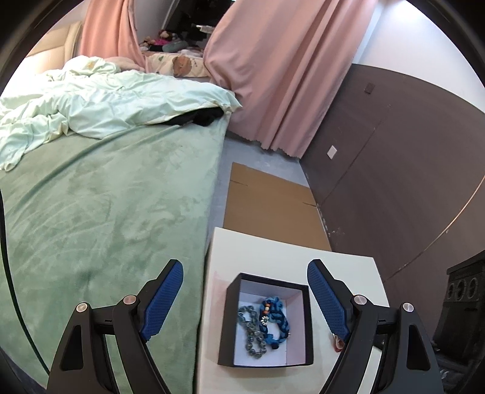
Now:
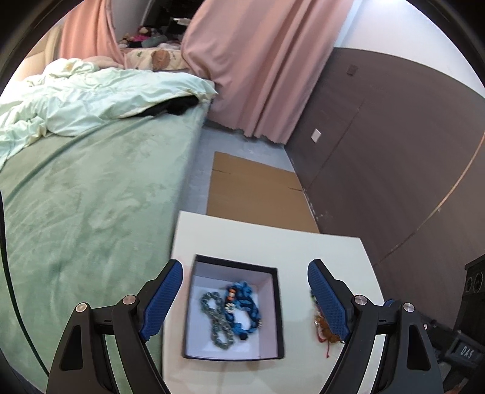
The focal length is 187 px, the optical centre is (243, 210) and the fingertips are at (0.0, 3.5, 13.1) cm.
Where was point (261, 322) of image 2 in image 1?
[289, 333]
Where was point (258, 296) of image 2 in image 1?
[286, 310]
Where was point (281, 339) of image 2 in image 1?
[311, 348]
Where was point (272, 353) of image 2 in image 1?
[300, 360]
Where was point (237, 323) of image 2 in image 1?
[270, 334]
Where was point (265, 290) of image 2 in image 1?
[295, 304]
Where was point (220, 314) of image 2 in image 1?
[254, 326]
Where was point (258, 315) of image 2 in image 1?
[287, 326]
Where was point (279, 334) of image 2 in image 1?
[309, 344]
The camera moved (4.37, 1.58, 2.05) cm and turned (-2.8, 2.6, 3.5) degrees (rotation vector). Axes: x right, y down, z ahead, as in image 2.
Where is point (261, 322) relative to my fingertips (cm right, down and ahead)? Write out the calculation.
Match in image 1: (289, 333)
Lens distortion: too large to triangulate
Depth by eye ≈ 21.2 cm
Right of the camera ≈ 2.2 cm
Down from the camera ≈ 14.5 cm
From the fingertips = (right, down, depth) - fingertips = (2.2, 14.5, 21.2) - (0.0, 3.5, 13.1) = (2.2, 11.0, 8.1) cm
Between the fingers? no
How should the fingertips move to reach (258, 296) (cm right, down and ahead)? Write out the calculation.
Match in image 1: (286, 310)
Lens distortion: too large to triangulate
Depth by eye ≈ 24.2 cm
Right of the camera ≈ 2.0 cm
Down from the camera ≈ 12.1 cm
From the fingertips = (right, down, depth) - fingertips = (2.0, 12.1, 24.2) - (0.0, 3.5, 13.1) = (2.0, 8.6, 11.1) cm
Between the fingers? no
